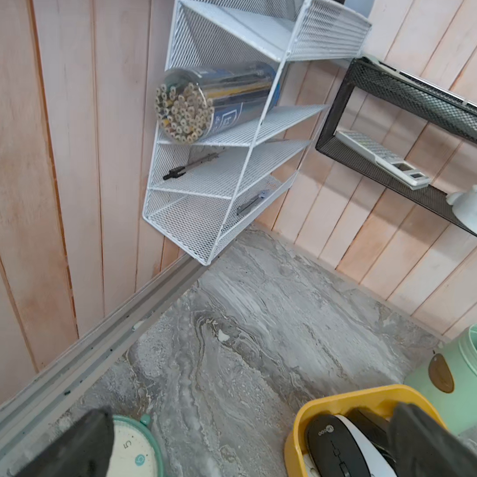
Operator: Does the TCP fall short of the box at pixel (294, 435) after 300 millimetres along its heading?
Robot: no
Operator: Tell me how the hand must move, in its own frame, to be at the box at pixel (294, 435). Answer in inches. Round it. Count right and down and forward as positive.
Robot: (2, 11, 7)
